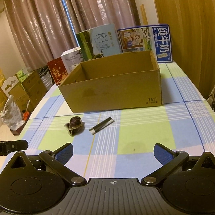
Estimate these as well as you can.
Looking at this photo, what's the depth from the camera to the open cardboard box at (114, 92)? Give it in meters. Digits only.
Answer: 0.379
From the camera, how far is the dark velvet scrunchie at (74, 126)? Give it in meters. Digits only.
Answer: 0.372
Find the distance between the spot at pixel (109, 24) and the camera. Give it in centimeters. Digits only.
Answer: 51.4
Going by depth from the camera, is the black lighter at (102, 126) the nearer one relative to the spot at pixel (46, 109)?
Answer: yes
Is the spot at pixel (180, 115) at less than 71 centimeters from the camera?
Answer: yes
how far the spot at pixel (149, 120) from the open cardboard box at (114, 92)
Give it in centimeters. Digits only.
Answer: 13.6
